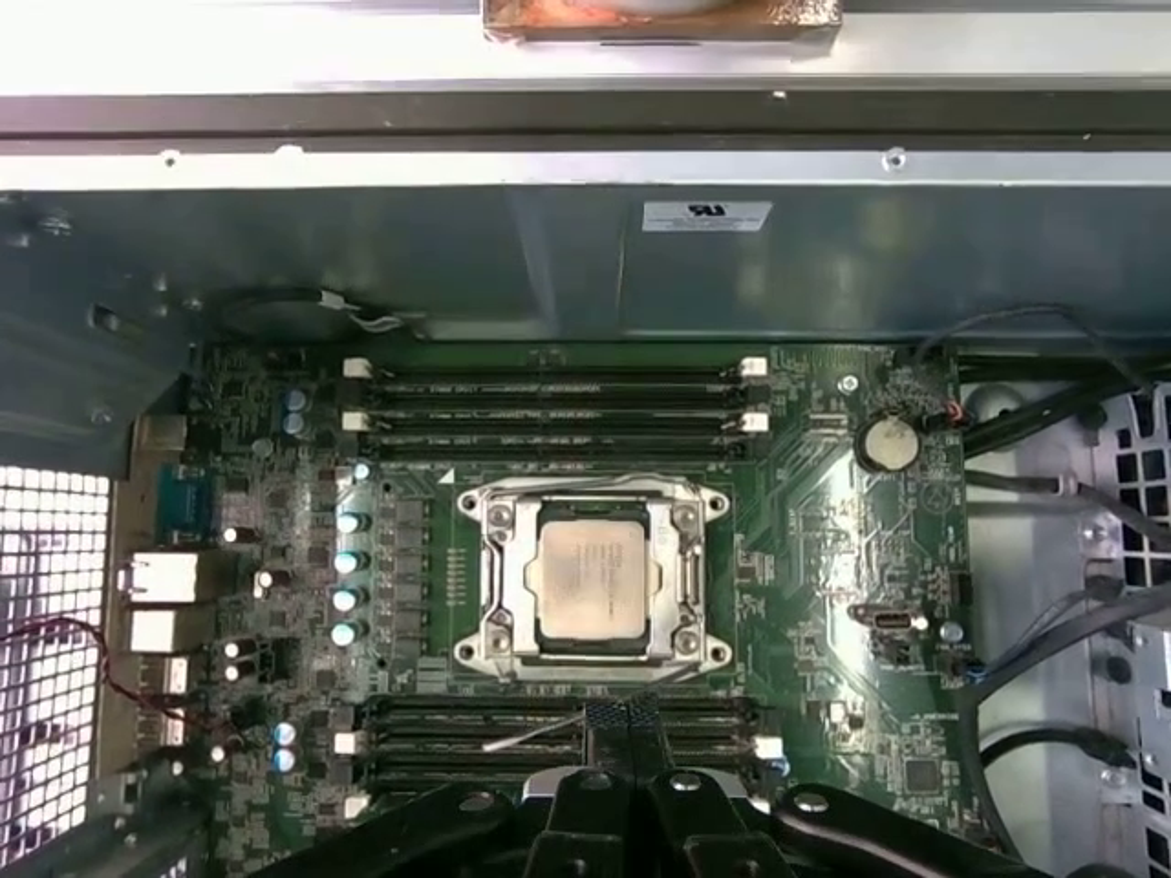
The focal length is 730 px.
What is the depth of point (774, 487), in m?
0.277
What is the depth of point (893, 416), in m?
0.275
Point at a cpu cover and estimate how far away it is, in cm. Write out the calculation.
Pixel: (595, 500)
Edges: (480, 580), (703, 580)
Apparent size = 703 - 480 = 223 px
Physical size ~ 8.2 cm
Distance = focal length * physical size / apparent size = 730 * 8.2 / 223 = 26.8 cm
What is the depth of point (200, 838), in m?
0.260
